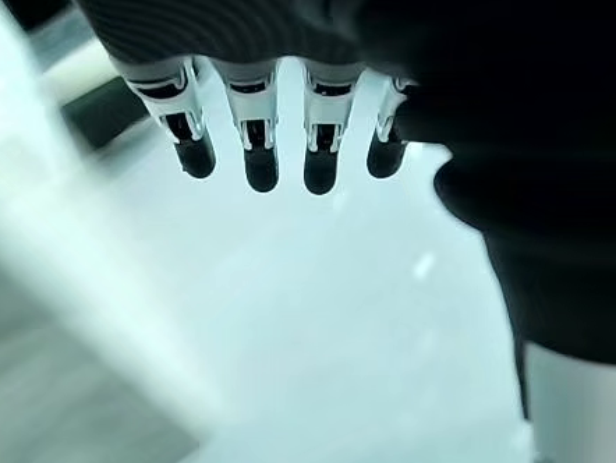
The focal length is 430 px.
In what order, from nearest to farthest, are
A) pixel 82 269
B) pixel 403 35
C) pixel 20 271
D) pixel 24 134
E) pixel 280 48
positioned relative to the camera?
pixel 403 35 < pixel 280 48 < pixel 20 271 < pixel 82 269 < pixel 24 134

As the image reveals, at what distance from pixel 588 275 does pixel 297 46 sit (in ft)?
0.213

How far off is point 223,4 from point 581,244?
0.223ft

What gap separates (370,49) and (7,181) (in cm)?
17.2

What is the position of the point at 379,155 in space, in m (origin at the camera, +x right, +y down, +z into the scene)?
(0.027, -0.029, 0.169)

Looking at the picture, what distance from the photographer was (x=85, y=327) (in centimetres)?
17.2

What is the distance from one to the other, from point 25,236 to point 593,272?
0.178 m

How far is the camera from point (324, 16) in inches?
2.65

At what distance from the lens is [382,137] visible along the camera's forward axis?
0.513ft

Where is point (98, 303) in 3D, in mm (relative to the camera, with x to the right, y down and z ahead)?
(-87, 30, 179)

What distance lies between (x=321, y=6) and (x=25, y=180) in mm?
177

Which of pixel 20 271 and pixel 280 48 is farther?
pixel 20 271

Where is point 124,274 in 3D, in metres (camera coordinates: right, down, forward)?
(-0.108, 0.025, 0.254)

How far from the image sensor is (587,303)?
7.4cm

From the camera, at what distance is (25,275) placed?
0.505 ft

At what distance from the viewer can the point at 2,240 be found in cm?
14.9

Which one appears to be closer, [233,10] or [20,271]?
[233,10]

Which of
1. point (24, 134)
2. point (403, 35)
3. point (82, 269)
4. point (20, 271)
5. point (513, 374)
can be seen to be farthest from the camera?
point (513, 374)

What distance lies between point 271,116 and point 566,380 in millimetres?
115

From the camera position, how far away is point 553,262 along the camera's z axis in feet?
0.235

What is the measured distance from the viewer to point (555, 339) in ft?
0.272

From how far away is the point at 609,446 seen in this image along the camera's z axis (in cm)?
8.8

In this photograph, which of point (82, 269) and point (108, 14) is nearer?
point (108, 14)
